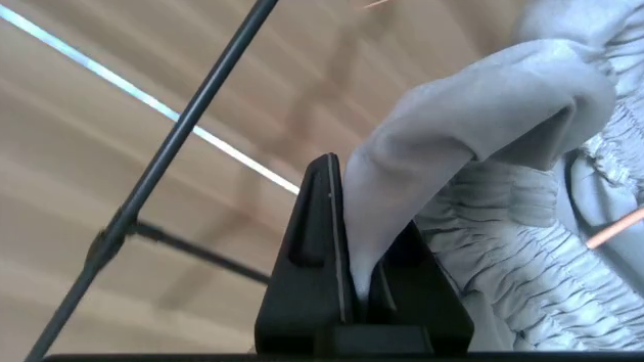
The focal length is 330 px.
> When you look at this photo, can you tell me which of the two, the surface at <273, 68> or the surface at <356, 93>, is positioned farther away from the camera that took it?
the surface at <356, 93>
> When you look at this photo, can you tell me which of the two, the surface at <265, 164> or the surface at <41, 131>, is positioned farther away from the camera that took it?
the surface at <265, 164>
> When you look at this photo, can you tell me which of the two, the surface at <41, 71> or the surface at <209, 210>, is positioned farther away from the camera that took it?
the surface at <209, 210>
> Find the distance between the surface at <13, 267> and the camera.
around 574 mm
> What's the spatial distance between the surface at <356, 93> and the surface at <265, 164>?
around 287 mm
> How long would a straight line from the surface at <41, 131> to the surface at <41, 71> be?
around 99 mm
